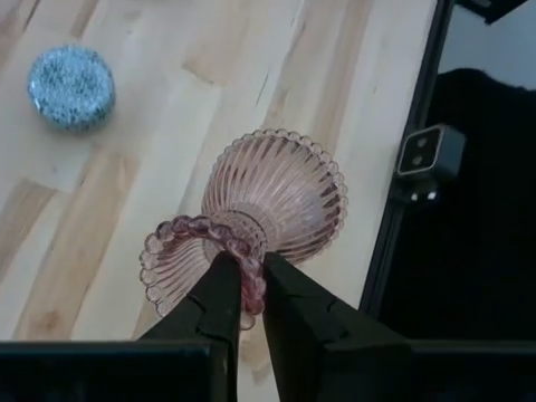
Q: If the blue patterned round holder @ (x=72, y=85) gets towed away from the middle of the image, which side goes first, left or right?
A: Left
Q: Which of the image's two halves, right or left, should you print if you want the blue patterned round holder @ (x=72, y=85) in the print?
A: Left
